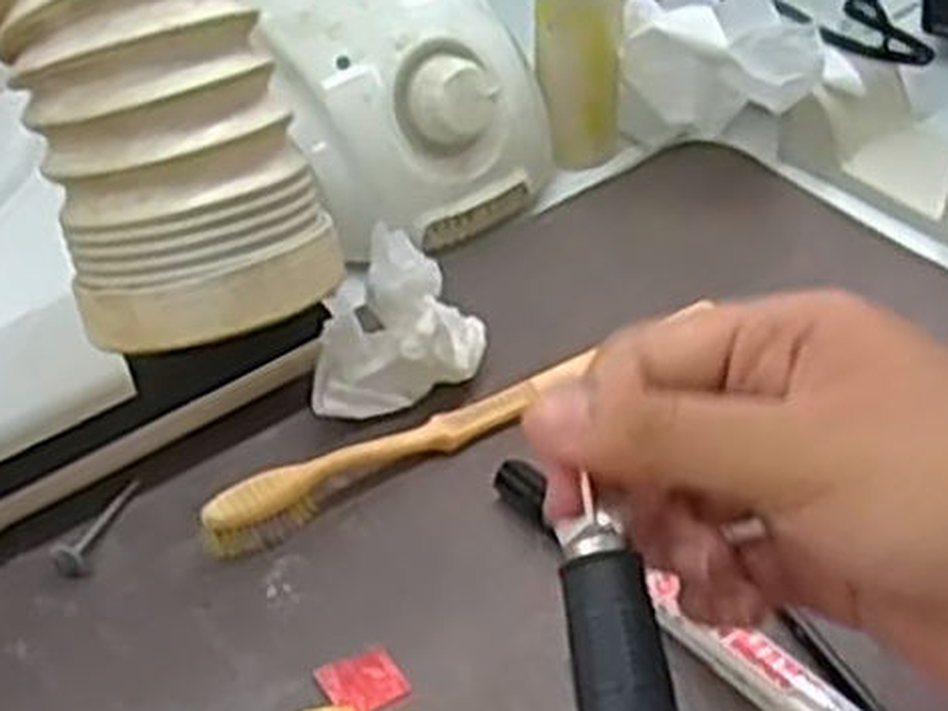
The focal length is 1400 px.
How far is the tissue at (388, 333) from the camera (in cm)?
43.9
